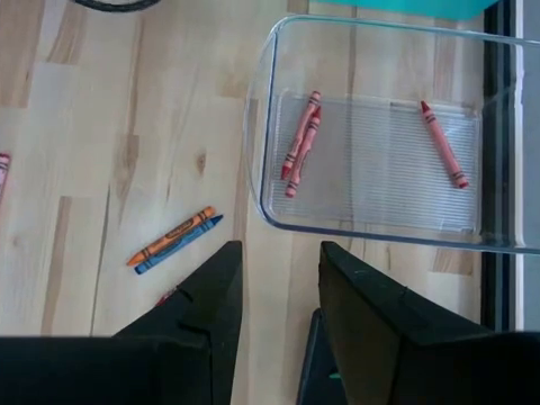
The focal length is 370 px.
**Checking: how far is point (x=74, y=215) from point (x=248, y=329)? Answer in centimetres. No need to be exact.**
Approximately 19 centimetres.

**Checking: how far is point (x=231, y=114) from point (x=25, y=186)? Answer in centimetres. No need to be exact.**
Approximately 20 centimetres.

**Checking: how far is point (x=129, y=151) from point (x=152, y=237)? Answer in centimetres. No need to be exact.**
Approximately 9 centimetres.

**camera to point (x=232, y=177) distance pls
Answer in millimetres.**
Approximately 346 millimetres.

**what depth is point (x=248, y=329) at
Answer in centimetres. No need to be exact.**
Approximately 33 centimetres.

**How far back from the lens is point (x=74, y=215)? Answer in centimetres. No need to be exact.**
Approximately 33 centimetres.

